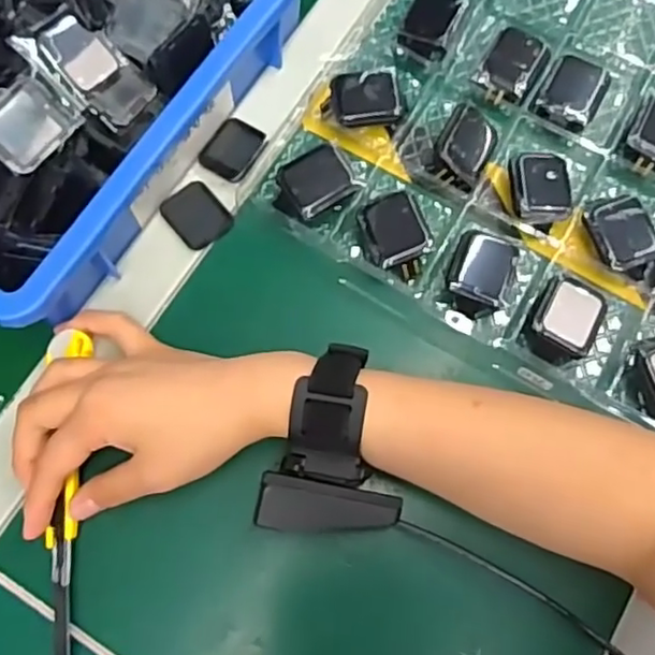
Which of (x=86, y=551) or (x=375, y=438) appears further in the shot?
(x=86, y=551)

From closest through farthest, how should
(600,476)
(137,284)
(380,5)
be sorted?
(600,476) → (137,284) → (380,5)

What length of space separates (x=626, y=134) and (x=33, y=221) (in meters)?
0.344

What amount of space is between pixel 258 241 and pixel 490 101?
173mm

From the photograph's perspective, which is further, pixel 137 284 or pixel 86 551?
pixel 137 284

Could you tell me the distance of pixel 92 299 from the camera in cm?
39.5

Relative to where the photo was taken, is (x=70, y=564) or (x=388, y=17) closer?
(x=70, y=564)

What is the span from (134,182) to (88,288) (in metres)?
0.082

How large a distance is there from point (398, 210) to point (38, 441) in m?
0.232

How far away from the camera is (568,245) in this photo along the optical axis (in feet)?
1.337

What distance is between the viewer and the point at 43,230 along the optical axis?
34.2 centimetres

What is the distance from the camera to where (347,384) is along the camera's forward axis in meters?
0.317

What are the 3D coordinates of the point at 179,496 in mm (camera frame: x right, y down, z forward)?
(-79, 90, 358)

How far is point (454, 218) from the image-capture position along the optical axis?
40.6 centimetres

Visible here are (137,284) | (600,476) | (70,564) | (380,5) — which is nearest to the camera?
(600,476)

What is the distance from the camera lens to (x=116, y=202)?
1.122 feet

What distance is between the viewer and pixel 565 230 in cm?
39.9

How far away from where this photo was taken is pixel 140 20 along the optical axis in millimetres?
361

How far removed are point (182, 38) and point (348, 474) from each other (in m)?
0.243

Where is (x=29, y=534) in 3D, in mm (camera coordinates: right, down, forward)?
(-153, 106, 346)

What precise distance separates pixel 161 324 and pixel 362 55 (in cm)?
21.7

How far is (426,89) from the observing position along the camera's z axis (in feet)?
1.400

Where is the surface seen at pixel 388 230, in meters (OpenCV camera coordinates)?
(0.035, -0.056, 0.391)
